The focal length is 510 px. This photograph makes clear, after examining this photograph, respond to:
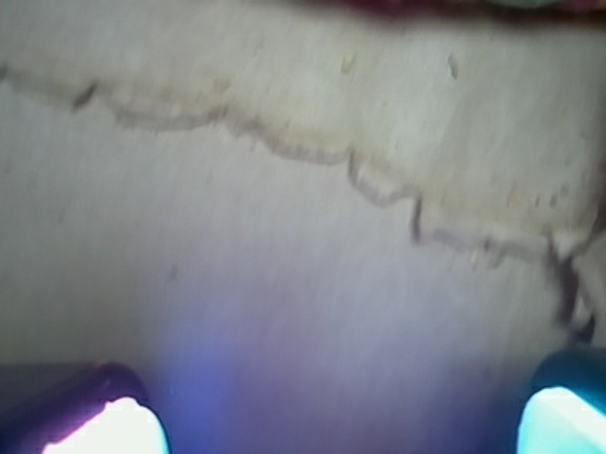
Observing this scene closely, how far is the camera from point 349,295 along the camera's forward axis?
0.300 feet

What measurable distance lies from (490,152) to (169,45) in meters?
0.063

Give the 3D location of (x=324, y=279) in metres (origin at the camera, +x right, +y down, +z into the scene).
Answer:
(0.004, 0.009, 0.091)

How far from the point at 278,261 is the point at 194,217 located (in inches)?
0.65

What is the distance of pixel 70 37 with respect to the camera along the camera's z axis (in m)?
0.091

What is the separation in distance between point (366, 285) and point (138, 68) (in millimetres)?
57

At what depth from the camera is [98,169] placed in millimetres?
90

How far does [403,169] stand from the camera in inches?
3.69

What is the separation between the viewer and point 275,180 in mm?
93

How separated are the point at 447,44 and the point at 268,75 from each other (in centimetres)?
3.4

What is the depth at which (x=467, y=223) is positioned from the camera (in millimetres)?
94

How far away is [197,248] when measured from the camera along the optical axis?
0.090m

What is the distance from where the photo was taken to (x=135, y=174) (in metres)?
0.090

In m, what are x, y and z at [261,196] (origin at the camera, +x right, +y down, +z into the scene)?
(-0.008, -0.006, 0.092)

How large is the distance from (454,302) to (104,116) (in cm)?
7.1

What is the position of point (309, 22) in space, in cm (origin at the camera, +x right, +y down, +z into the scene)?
(0.1, -3.8, 9.5)

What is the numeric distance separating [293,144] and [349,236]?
19 mm

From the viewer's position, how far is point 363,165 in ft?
0.307
